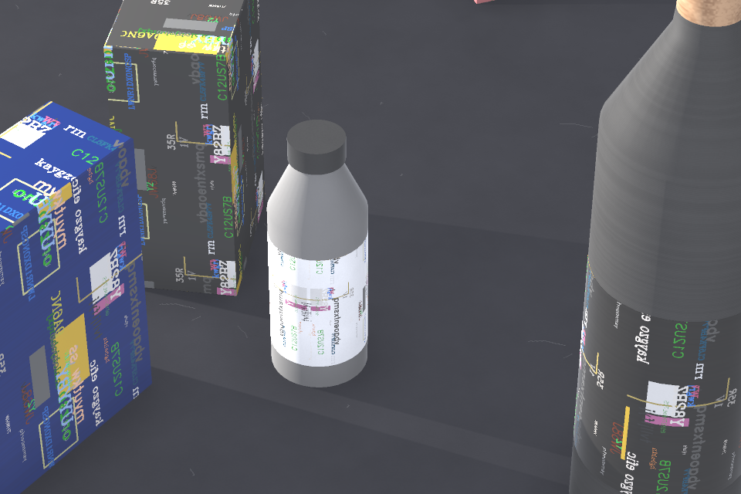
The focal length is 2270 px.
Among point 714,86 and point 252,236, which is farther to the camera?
point 252,236

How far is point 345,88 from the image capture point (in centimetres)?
144.6

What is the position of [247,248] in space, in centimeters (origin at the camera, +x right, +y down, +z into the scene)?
(-7.1, 0.1, 130.6)

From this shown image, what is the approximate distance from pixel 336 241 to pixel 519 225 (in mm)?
201

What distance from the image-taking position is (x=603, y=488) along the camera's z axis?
1116mm

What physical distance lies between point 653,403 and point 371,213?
323mm

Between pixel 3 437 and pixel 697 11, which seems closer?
pixel 697 11

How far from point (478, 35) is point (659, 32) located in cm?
11.9

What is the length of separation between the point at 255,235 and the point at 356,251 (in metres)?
0.16

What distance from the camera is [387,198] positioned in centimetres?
135.6

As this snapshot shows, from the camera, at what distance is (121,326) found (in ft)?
3.87

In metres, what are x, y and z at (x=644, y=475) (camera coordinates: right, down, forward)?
(0.132, 0.110, 1.095)

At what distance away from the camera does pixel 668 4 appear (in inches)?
60.02

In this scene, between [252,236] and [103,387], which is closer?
[103,387]

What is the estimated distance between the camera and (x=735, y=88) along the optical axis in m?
0.98

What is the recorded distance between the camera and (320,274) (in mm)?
1176

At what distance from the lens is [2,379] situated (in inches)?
43.71
